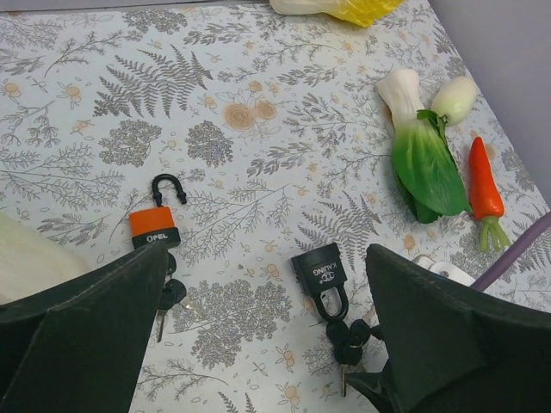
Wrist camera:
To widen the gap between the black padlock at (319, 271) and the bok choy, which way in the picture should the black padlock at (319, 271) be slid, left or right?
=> Left.
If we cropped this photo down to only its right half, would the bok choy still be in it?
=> Yes.
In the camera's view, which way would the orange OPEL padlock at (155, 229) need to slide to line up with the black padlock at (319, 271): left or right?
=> Right.
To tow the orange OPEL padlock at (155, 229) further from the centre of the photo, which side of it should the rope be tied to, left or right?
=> Left.
